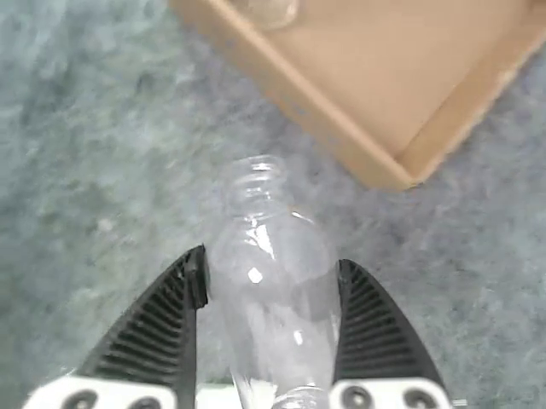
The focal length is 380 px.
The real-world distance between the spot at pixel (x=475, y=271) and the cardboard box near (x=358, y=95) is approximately 12.9 cm.
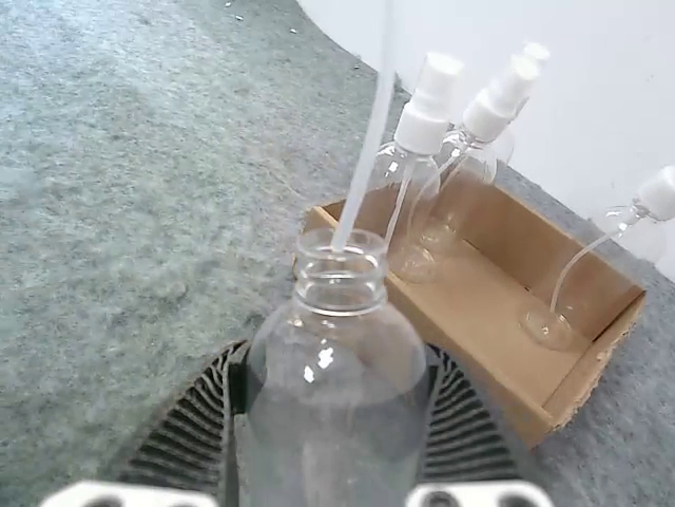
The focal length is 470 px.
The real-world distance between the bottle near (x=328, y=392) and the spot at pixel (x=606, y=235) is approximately 22.9 cm.
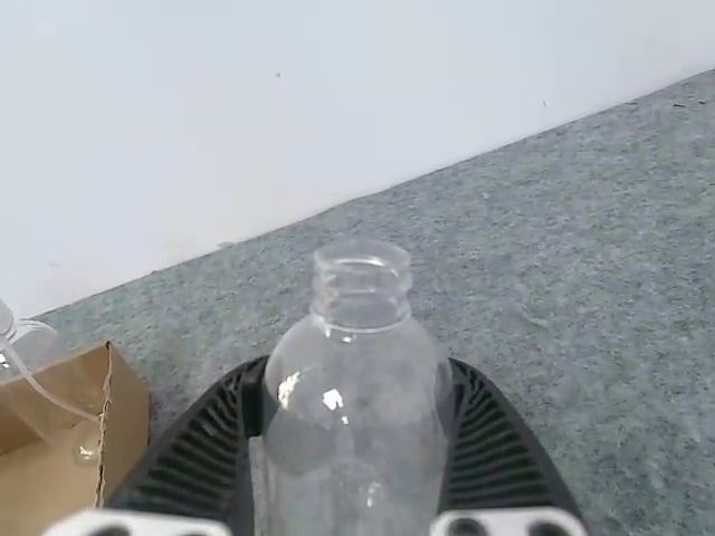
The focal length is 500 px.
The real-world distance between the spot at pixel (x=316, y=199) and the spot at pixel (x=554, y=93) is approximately 24.2 cm.
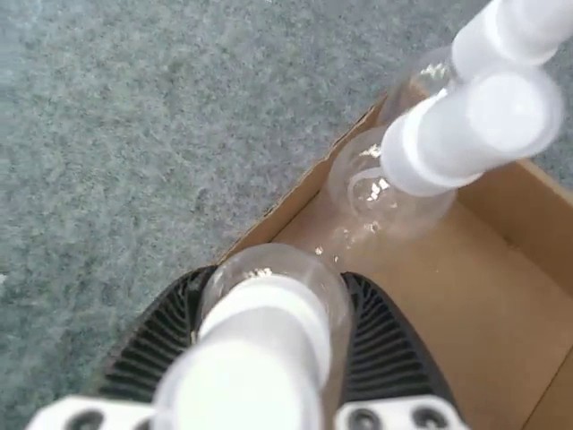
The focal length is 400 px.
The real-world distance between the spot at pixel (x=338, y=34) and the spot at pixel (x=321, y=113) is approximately 6.5 cm.
